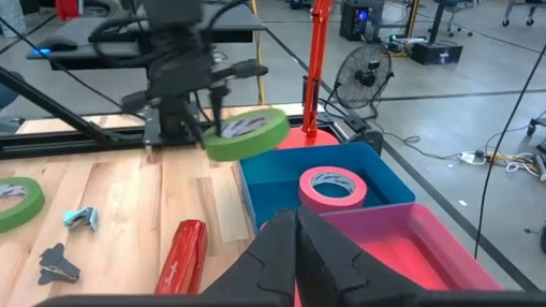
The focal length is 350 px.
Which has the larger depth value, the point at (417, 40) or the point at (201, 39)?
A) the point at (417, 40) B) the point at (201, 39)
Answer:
A
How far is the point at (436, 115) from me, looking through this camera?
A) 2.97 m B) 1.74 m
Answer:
A
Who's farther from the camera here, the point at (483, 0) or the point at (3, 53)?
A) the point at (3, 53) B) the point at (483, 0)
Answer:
B
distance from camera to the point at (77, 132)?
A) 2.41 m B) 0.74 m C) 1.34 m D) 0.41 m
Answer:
B
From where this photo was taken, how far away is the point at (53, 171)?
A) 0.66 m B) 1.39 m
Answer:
A
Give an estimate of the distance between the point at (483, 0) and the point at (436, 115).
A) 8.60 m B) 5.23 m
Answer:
B
